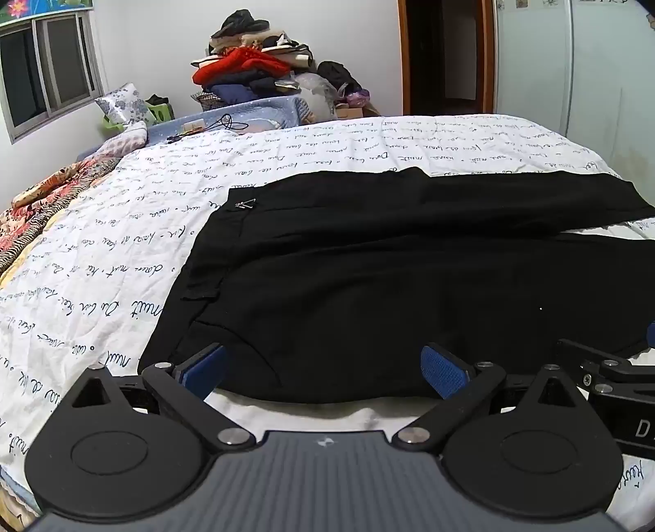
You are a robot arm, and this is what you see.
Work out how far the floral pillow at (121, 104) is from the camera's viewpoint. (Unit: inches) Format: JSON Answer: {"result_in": 76.4}
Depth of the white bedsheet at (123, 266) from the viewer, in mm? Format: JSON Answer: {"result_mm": 347}
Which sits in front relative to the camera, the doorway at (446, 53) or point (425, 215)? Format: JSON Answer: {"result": "point (425, 215)"}
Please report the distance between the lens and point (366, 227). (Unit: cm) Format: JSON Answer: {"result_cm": 31.1}
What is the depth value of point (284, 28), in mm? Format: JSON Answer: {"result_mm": 2111}
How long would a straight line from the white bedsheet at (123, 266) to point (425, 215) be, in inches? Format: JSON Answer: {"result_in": 15.1}
